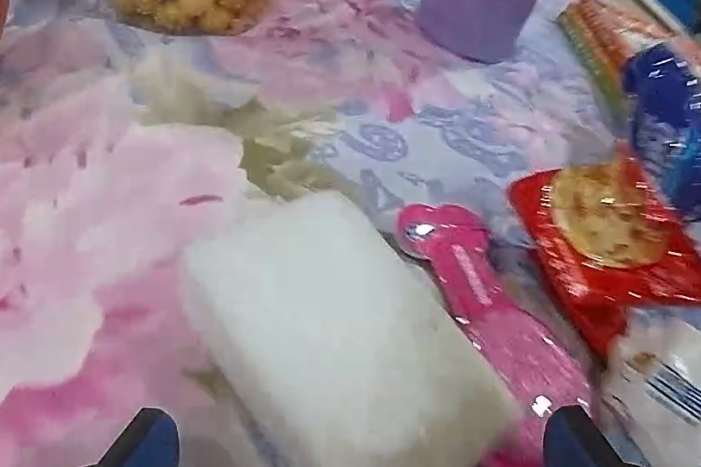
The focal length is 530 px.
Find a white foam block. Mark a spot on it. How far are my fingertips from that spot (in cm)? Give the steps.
Where the fingertips would meet: at (354, 409), depth ~ 13.1 cm
White foam block: at (348, 342), depth ~ 11.4 cm
Ahead = object depth - fingertip depth = 11.4 - 13.1 = -1.7 cm
Right of the fingertips ~ -0.1 cm
Down from the fingertips ~ -1.9 cm
Straight-line distance = sqrt(ahead**2 + right**2 + down**2) = sqrt((-1.7)**2 + (-0.1)**2 + (-1.9)**2) = 2.6 cm
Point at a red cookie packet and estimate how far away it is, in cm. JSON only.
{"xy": [615, 247], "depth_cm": 16.7}
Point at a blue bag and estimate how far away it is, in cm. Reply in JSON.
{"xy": [676, 135], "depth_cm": 20.7}
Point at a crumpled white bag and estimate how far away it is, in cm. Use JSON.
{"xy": [693, 394], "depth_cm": 12.0}
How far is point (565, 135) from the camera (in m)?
0.257
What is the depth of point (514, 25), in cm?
26.9
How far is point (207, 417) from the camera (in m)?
0.127
